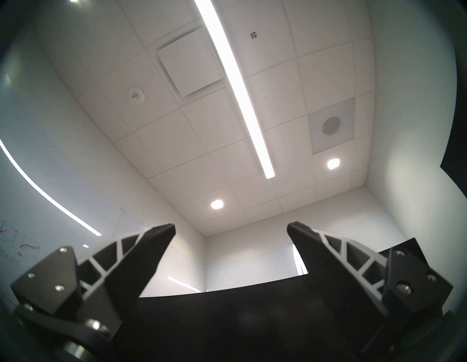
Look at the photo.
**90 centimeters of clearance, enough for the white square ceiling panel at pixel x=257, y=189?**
Yep.

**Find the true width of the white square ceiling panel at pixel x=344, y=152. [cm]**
60.4 centimeters.

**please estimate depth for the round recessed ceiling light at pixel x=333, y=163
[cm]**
244.4 centimeters.

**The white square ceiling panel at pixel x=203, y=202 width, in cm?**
59.4 centimeters.

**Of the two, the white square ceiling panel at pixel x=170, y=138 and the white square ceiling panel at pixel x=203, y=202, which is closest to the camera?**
The white square ceiling panel at pixel x=170, y=138.

